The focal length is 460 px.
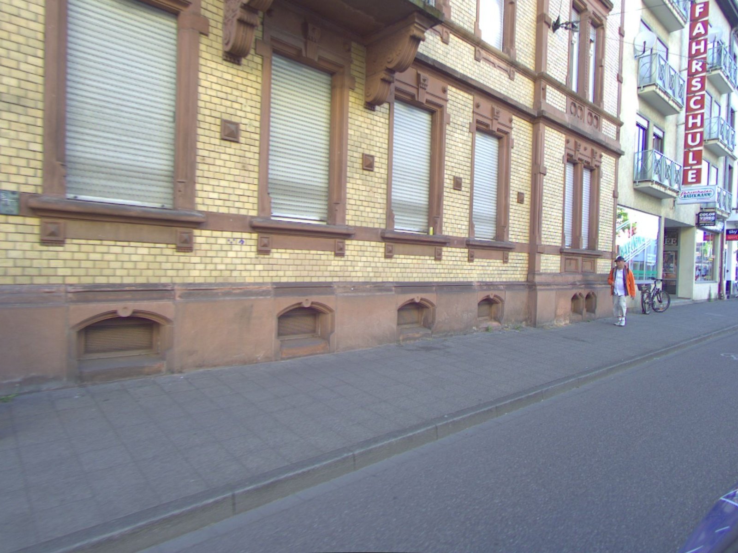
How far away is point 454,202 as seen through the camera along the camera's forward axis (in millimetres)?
8362

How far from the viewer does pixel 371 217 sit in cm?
704

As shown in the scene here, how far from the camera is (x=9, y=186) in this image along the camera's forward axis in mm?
4102

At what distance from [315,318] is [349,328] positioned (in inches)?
20.3

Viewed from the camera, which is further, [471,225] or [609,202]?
[609,202]

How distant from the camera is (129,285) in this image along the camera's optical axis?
4.76 metres

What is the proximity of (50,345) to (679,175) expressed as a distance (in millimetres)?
18066

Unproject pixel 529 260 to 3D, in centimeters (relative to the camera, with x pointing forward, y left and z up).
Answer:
(1025, -360, 34)

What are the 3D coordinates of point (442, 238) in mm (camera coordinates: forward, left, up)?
(8017, -1278, 649)

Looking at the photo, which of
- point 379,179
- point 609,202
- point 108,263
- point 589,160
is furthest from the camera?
point 609,202

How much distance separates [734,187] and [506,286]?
22.1 meters

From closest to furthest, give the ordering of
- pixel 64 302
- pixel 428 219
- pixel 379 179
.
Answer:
1. pixel 64 302
2. pixel 379 179
3. pixel 428 219

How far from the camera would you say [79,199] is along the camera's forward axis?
4423 mm

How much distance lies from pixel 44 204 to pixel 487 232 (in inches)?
298

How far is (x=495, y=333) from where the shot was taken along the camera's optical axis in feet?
28.3

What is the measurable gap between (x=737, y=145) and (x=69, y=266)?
87.6 ft

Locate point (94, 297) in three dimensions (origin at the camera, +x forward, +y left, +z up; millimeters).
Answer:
(4510, 2711, -197)

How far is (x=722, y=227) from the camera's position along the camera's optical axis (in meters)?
21.5

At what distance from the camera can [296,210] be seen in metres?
6.33

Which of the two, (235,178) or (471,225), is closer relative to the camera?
(235,178)

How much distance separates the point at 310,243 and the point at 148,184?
213cm

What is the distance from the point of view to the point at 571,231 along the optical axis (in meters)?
11.6

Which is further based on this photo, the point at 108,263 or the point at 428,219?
the point at 428,219
